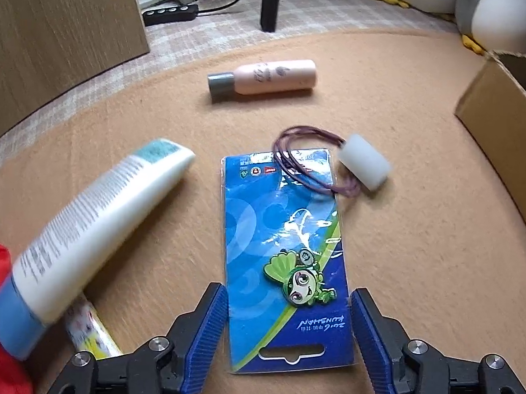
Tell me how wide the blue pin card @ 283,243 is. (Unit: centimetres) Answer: approximately 5.5 cm
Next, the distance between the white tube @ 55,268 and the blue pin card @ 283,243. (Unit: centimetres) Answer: approximately 10.8 cm
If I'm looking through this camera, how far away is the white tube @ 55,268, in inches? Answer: approximately 3.4 in
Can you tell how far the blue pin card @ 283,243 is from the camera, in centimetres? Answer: approximately 12.9 cm
